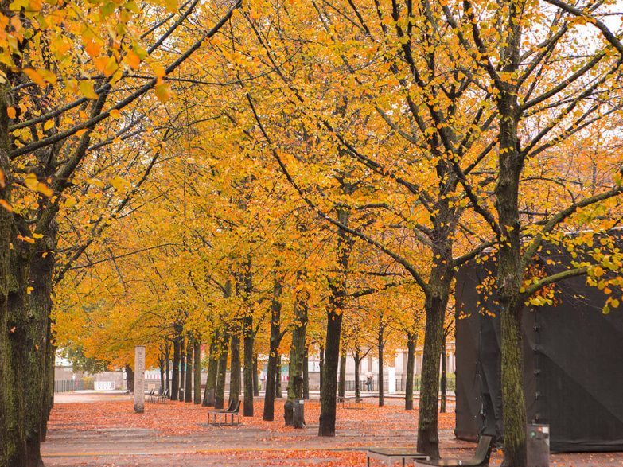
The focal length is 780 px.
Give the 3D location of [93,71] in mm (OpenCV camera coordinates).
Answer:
(-4507, -3343, 16545)

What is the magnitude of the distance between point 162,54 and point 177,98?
986 millimetres

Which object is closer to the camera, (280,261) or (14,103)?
(14,103)

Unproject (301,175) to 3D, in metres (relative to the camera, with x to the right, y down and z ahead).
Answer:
(-0.18, -1.14, 15.40)

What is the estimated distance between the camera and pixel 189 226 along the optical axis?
80.4 ft

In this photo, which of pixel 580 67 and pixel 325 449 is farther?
pixel 325 449

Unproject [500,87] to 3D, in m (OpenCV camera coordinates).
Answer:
(2.87, -2.23, 11.86)

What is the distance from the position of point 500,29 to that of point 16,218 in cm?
861

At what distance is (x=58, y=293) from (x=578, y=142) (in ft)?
62.9

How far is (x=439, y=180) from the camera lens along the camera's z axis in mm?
14487

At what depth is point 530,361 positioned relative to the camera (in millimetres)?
18240

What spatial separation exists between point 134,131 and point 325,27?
4866 mm

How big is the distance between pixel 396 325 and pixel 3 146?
32024 mm

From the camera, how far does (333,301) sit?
20.7 meters

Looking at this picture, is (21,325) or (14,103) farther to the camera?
(21,325)

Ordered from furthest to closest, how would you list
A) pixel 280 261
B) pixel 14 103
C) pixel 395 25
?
1. pixel 280 261
2. pixel 395 25
3. pixel 14 103

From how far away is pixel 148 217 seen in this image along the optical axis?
25.1 m

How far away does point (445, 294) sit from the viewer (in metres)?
16.0

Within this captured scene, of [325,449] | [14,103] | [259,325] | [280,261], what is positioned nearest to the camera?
[14,103]

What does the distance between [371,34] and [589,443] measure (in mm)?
10540

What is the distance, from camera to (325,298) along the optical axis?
21.1 metres

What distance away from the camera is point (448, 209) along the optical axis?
1518cm

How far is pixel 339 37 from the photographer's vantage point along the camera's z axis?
1820cm
